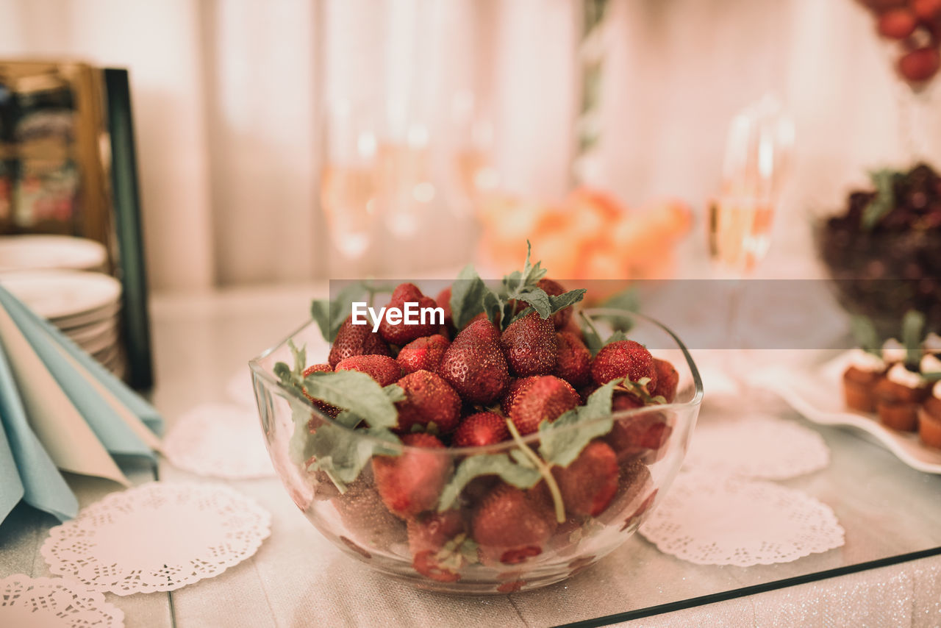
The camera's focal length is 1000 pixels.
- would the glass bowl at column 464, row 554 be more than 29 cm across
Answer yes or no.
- No.
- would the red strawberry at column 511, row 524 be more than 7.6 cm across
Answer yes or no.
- No.
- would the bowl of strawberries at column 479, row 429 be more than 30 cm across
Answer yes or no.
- No.
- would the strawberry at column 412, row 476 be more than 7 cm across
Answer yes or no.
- No.
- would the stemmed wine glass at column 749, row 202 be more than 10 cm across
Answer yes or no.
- No.
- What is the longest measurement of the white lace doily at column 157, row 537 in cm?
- ~12.7 cm.
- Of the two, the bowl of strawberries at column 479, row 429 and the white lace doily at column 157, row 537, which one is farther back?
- The white lace doily.
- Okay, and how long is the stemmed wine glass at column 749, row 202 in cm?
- ~25.3 cm.
